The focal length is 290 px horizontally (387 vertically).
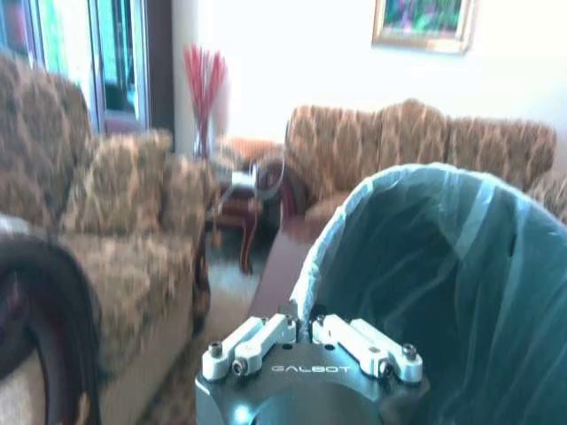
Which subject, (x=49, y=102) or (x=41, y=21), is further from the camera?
(x=41, y=21)

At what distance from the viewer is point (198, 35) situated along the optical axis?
8.759 feet

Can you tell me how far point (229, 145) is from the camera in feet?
7.532

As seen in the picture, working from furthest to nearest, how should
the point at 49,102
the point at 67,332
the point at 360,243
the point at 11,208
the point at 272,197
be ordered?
1. the point at 272,197
2. the point at 49,102
3. the point at 11,208
4. the point at 67,332
5. the point at 360,243

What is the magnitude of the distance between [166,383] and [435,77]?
2619 mm

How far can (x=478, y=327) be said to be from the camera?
0.778 ft

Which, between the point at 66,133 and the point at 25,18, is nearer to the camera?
the point at 66,133

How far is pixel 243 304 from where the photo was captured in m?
1.773

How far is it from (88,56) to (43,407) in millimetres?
2455

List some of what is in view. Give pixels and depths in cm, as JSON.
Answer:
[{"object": "bin", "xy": [425, 266], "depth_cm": 24.8}]

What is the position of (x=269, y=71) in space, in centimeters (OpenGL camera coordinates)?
(-17.3, 97.5, -264.1)

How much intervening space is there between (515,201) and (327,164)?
216.1 centimetres

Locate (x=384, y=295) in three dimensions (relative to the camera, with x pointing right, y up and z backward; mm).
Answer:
(85, -54, -253)

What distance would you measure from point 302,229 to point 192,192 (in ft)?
1.774

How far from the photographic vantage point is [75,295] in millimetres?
691

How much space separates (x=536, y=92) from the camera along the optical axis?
7.906 ft

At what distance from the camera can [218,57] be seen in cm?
262.0

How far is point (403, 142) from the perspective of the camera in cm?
231.4
